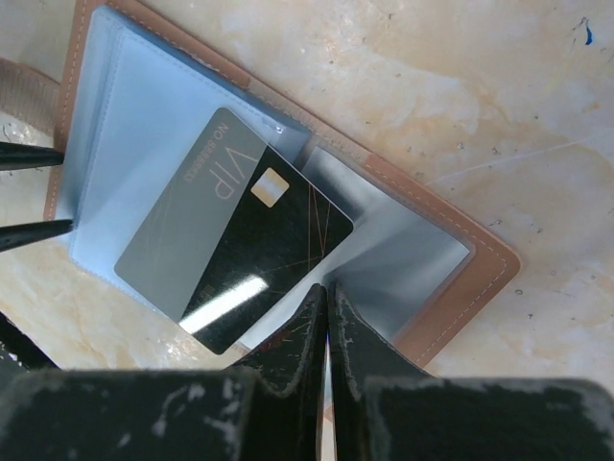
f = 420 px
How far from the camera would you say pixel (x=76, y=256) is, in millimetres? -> ~169 millimetres.
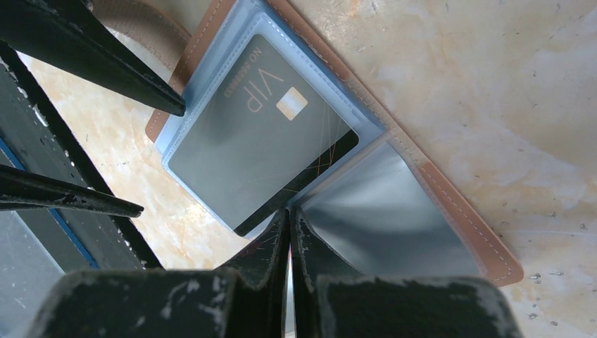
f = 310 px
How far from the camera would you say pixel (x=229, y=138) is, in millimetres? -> ~132 millimetres.
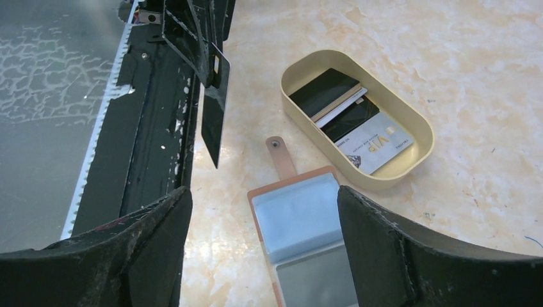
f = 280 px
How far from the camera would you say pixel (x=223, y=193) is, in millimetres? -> ~326 millimetres.
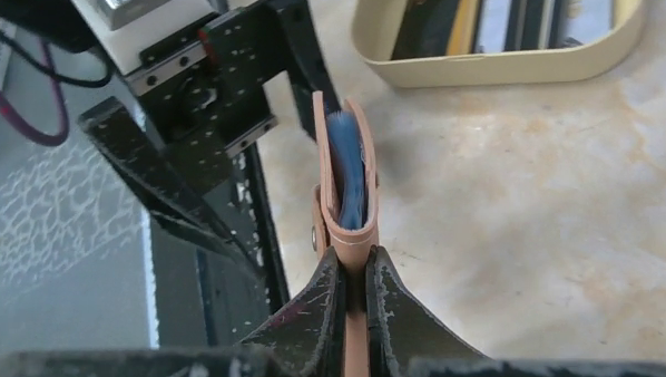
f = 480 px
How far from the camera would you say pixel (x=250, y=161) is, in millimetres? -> ~429 millimetres.
